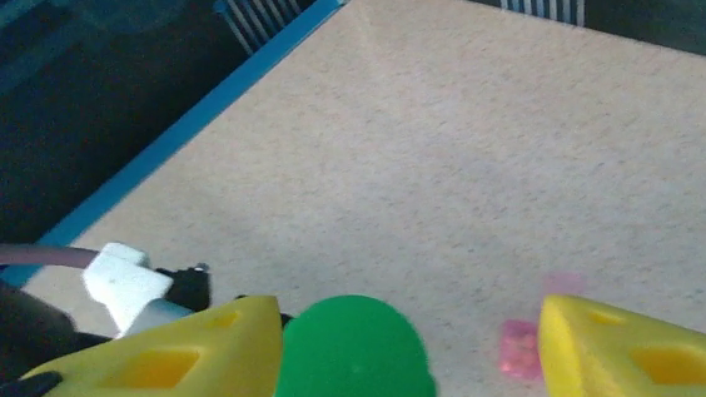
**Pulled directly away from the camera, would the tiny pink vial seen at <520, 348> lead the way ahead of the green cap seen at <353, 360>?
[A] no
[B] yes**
[B] yes

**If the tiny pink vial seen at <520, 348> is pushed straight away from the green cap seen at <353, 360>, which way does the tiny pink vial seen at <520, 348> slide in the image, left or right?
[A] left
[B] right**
[B] right

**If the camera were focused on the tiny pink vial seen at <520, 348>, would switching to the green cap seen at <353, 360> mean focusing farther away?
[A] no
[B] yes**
[A] no

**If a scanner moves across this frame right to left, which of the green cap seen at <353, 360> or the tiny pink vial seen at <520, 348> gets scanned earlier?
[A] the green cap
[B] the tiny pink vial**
[B] the tiny pink vial

